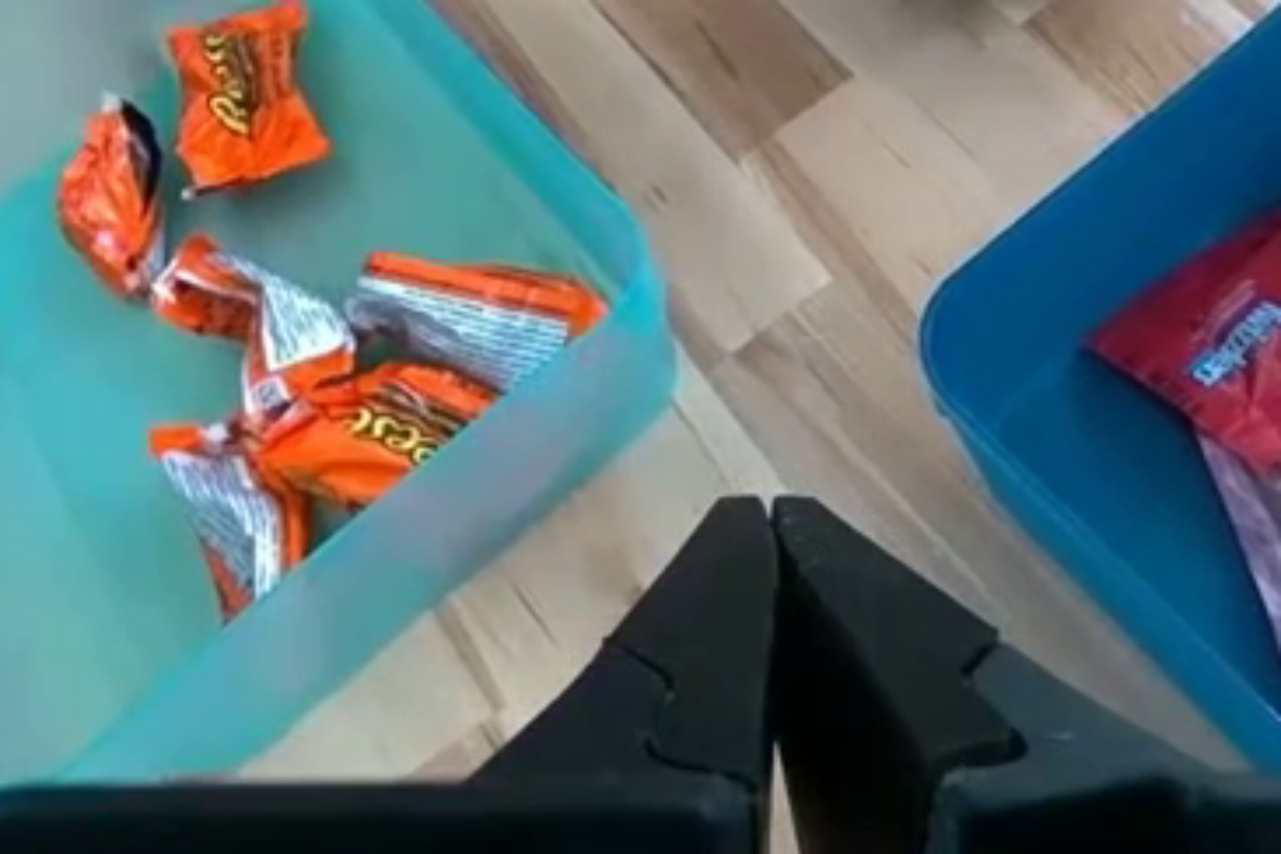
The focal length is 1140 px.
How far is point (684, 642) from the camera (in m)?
0.074
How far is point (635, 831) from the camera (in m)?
0.034
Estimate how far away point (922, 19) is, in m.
0.334
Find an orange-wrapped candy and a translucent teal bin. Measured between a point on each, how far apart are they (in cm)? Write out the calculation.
Orange-wrapped candy: at (250, 134), depth: about 35.9 cm
Translucent teal bin: at (1, 379), depth: about 36.4 cm
Offset across the image: about 11.3 cm
Depth offset = 36.4 - 35.9 = 0.5 cm
Distance = sqrt(offset across the image^2 + depth offset^2) = sqrt(11.3^2 + 0.5^2) = 11.3 cm
